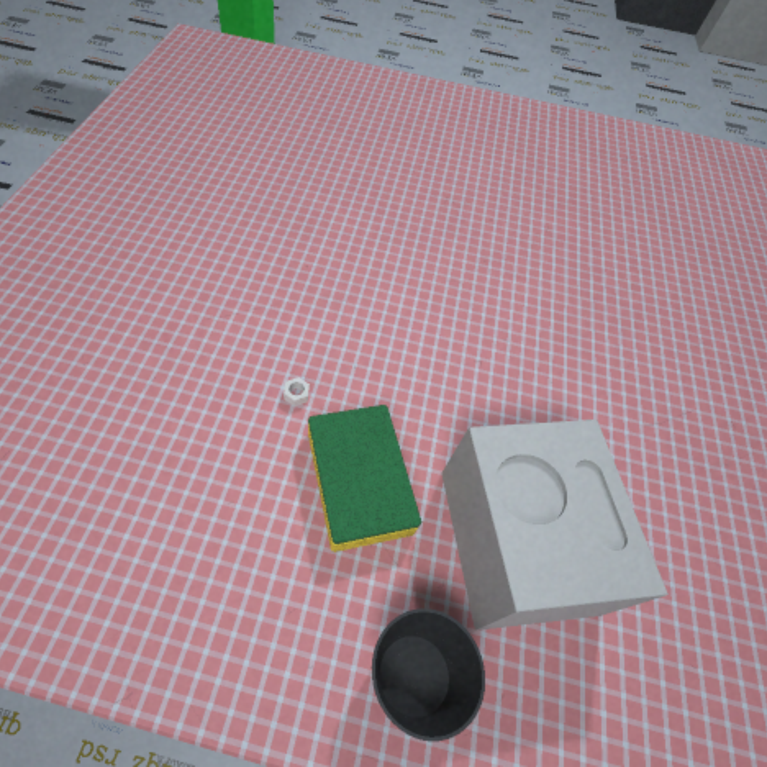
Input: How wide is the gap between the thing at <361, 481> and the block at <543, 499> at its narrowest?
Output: 2.9 centimeters
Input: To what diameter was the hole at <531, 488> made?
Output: 4.5 centimeters
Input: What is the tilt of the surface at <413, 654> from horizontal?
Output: 0°
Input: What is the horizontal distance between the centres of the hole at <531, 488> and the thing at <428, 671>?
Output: 11.5 centimeters
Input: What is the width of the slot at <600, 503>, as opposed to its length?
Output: 1.8 centimeters
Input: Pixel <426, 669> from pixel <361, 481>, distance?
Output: 12.2 centimeters
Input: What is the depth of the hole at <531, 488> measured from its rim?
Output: 0.5 centimeters
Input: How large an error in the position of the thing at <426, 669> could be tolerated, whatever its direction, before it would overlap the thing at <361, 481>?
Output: 5.5 centimeters
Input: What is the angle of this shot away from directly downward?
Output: 33°
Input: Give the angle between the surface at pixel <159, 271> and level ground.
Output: 0°
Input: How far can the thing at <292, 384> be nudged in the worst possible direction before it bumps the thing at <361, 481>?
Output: 2.6 centimeters
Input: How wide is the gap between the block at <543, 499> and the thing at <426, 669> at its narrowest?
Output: 1.9 centimeters
